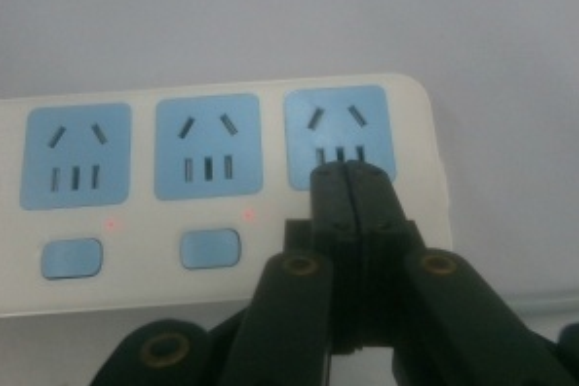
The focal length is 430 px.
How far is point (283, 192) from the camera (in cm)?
13.3
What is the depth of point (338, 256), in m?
0.08
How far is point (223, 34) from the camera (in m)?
0.18
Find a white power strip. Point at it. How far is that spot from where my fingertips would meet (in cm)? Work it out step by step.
Where the fingertips would meet: pixel (340, 192), depth: about 11.2 cm
White power strip: pixel (108, 201), depth: about 13.1 cm
Ahead = object depth - fingertip depth = 13.1 - 11.2 = 1.9 cm
Right of the fingertips: about -7.1 cm
Down from the fingertips: about 0.4 cm
Straight-line distance = sqrt(ahead^2 + right^2 + down^2) = sqrt(1.9^2 + (-7.1)^2 + 0.4^2) = 7.4 cm
